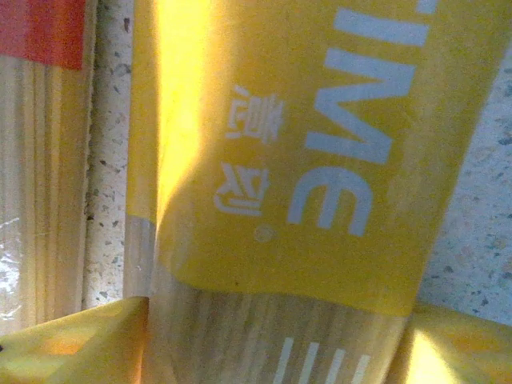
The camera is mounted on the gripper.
- Exercise: find the lateral displacement from the fingertips to the loose yellow pack located at (295, 160). I need it in cm. Leave out the unit. Positive means right.
= 0.6
